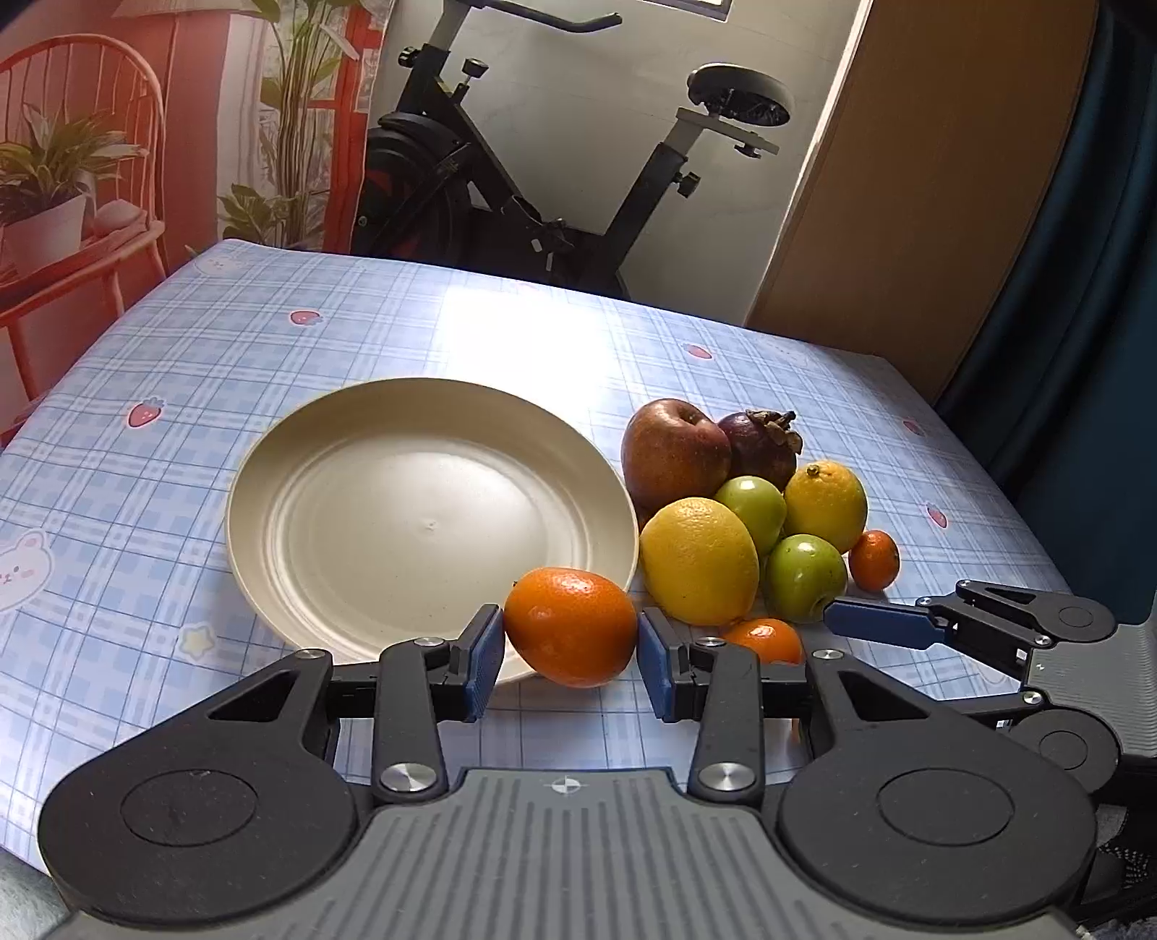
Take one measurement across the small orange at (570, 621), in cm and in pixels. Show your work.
Actual span ≈ 3.4 cm
Edge pixels: (570, 568), (570, 688)
Apparent span = 688 - 568 = 120 px
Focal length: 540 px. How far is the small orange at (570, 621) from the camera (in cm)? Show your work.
Depth = focal length · actual span / apparent span = 540 · 3.4 / 120 = 15.3 cm
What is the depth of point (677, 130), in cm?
84.9
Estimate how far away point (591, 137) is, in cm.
115.1
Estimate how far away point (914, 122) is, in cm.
47.2
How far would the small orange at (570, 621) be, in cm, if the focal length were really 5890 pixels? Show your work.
Depth = focal length · actual span / apparent span = 5890 · 3.4 / 120 = 166.9 cm
